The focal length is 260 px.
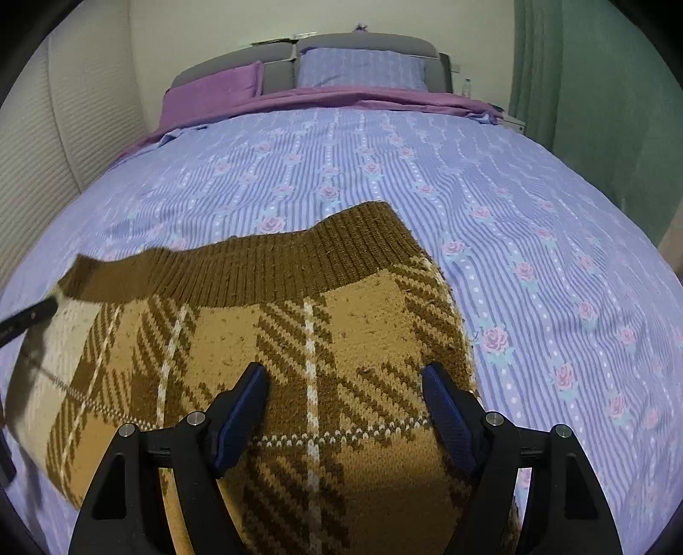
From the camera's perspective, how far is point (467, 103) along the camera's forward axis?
0.619m

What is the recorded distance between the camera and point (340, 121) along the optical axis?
435 millimetres

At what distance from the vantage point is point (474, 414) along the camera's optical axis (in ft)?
0.240

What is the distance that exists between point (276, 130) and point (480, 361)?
50.2 cm

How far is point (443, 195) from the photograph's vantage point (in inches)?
9.65

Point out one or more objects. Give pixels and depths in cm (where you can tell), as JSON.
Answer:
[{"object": "purple sheet", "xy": [342, 98], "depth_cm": 62.9}, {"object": "ribbed brown band", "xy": [273, 265]}, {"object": "grey headboard", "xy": [363, 45]}, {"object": "small knitted garment", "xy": [325, 342], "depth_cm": 12.7}]

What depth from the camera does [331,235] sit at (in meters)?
0.172

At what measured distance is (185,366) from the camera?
12.2 centimetres

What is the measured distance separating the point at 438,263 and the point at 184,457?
0.189 m

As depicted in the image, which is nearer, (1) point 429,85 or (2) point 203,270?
(2) point 203,270

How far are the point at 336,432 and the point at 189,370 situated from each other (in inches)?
3.33

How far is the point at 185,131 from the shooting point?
69.2 cm

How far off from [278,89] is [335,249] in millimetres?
1552

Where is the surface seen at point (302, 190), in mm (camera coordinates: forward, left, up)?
(263, 44, 109)

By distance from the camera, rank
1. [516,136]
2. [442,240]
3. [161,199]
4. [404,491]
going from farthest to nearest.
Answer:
[516,136] > [161,199] > [442,240] > [404,491]

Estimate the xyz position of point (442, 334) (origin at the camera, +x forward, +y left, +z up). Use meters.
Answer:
(0.118, -0.047, -0.020)

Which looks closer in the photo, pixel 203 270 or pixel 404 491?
pixel 404 491

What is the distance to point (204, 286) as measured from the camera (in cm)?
15.8
